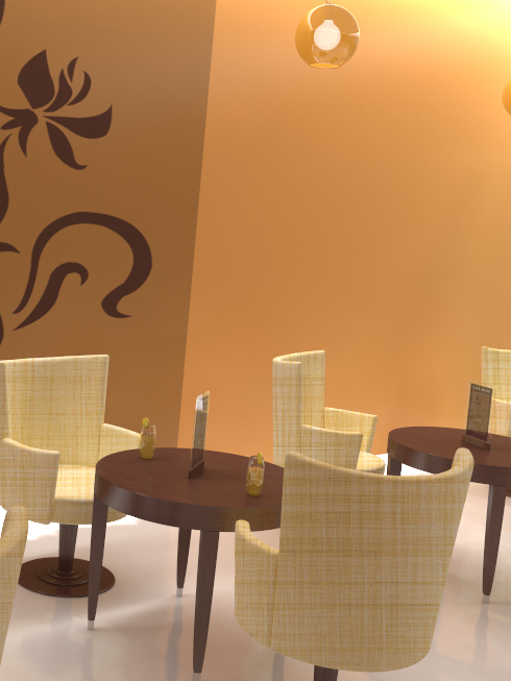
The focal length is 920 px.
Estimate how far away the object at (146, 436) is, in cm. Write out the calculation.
Opposite edges: (149, 419), (144, 459)
Actual span ≈ 17.4 cm
Span in pixels = √((149 − 144)² + (459 − 419)²) = 40 px
Distance from the camera = focal length × actual span / span in pixels = 920 × 17.4 / 40 = 400.2 cm
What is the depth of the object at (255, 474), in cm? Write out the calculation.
Opposite edges: (258, 453), (252, 495)
Actual span ≈ 16.7 cm
Span in pixels = √((258 − 252)² + (495 − 453)²) = 42 px
Distance from the camera = focal length × actual span / span in pixels = 920 × 16.7 / 42 = 365.8 cm
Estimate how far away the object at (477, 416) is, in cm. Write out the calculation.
Opposite edges: (485, 386), (475, 446)
Actual span ≈ 31.6 cm
Span in pixels = √((485 − 475)² + (446 − 386)²) = 61 px
Distance from the camera = focal length × actual span / span in pixels = 920 × 31.6 / 61 = 476.6 cm
